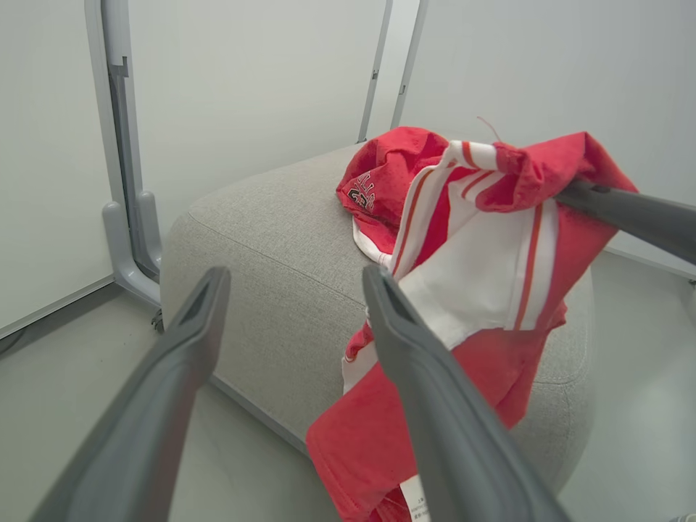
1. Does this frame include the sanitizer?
no
